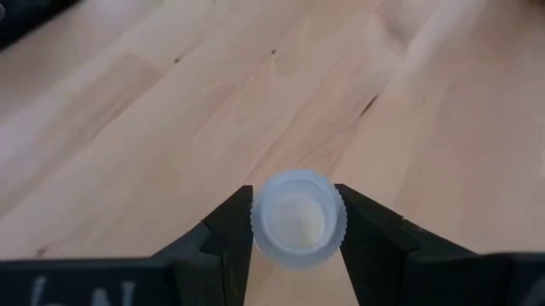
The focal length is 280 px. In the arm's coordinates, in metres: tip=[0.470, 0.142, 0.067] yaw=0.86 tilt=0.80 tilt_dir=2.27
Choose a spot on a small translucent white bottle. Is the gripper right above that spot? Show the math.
Small translucent white bottle: at (298, 208)
Where the gripper would land: (299, 197)
Gap right in the picture ~ -0.004 m
Gap up in the picture ~ -0.007 m
Picture right, in the arm's axes = (cos(yaw), sin(yaw)) = (cos(0.86), sin(0.86)) = (0.652, 0.758)
Picture up, in the arm's axes = (-sin(yaw), cos(yaw)) = (-0.758, 0.652)
Move = gap right * picture right + gap up * picture up = -0.004 * (0.652, 0.758) + (-0.007) * (-0.758, 0.652) = (0.003, -0.008) m
Goal = tip + move = (0.470, 0.142) + (0.003, -0.008) = (0.473, 0.134) m
Length of the move = sqrt(0.003**2 + (-0.008)**2) = 0.009 m
Lined up (within 0.02 m)? 0.009 < 0.02, so yes
